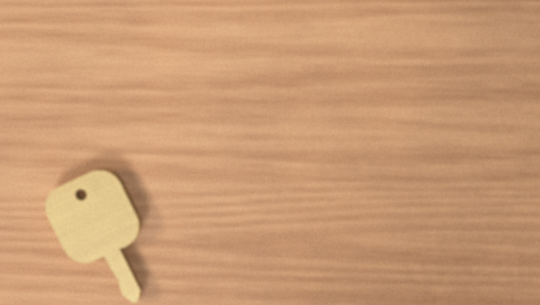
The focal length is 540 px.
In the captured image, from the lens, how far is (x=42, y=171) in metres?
0.185

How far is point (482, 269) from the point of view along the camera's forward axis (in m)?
0.184

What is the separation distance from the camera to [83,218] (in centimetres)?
18.3

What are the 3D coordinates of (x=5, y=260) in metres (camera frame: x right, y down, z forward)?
(-0.091, 0.037, 0.190)

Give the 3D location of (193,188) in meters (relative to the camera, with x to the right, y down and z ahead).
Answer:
(-0.026, 0.012, 0.184)

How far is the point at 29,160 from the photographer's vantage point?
0.605 feet

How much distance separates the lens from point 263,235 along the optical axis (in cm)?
18.5

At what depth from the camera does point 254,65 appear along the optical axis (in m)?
0.177

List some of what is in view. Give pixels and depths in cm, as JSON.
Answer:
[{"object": "key", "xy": [98, 223], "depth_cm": 18.3}]

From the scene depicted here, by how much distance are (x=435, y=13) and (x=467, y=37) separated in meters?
0.013

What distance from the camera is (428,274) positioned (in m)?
0.185

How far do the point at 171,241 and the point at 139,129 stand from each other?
0.040 metres

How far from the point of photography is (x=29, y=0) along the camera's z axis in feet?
0.580
